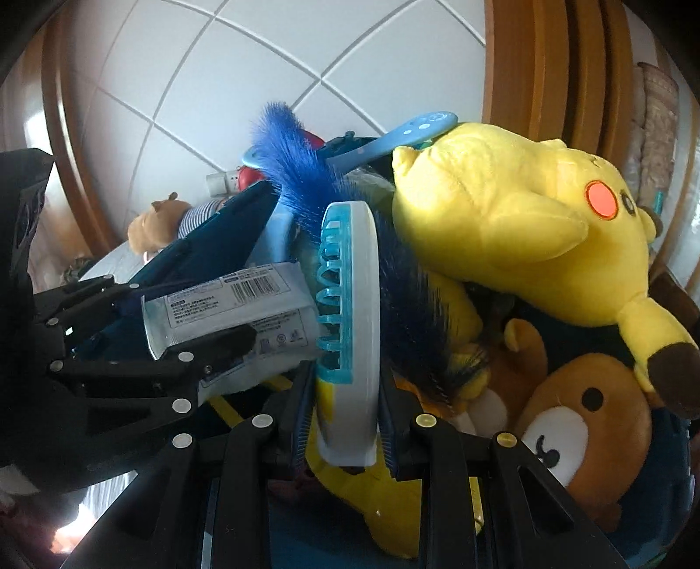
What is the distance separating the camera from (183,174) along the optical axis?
752 mm

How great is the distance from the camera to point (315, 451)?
122 mm

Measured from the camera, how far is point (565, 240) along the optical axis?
0.332 ft

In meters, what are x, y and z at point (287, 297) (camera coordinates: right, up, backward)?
(-0.034, 0.001, -0.156)

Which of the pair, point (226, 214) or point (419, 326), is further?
point (226, 214)

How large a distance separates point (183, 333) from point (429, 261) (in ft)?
0.534

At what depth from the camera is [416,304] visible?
0.484 ft

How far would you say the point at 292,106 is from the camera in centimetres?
60.2

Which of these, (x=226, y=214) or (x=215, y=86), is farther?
(x=215, y=86)

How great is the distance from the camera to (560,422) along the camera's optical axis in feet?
0.296

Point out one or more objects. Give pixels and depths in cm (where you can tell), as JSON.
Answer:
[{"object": "white wipes packet", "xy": [231, 306], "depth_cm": 13.8}, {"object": "blue basket", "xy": [210, 231], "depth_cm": 20.2}, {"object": "yellow plush", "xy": [502, 218], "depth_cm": 12.9}, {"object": "blue-and-white grilled lamp", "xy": [350, 298], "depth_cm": 9.4}, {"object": "brown bear plush", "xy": [582, 412]}]

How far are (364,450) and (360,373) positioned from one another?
0.032m

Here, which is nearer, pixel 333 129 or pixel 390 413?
pixel 390 413

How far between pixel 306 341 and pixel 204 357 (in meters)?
0.063

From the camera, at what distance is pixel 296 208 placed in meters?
0.201

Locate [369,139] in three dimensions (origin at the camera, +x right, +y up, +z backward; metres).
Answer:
(0.047, 0.306, -0.456)

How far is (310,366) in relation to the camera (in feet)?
0.362

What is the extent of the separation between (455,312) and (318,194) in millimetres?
135
